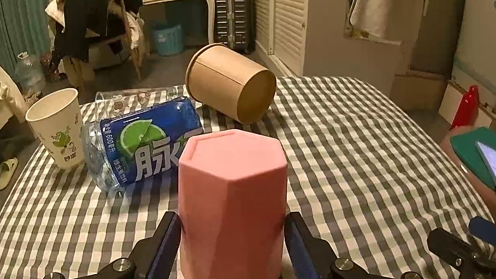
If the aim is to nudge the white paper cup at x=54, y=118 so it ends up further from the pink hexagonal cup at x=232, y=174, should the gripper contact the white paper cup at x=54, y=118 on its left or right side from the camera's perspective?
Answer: right
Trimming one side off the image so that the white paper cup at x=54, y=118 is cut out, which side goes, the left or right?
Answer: left
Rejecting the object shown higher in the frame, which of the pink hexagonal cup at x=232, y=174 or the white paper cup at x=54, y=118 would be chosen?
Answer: the pink hexagonal cup
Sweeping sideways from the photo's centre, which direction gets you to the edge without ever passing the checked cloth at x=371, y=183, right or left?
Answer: left
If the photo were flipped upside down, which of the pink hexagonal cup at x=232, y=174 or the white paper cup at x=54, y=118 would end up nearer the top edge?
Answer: the pink hexagonal cup
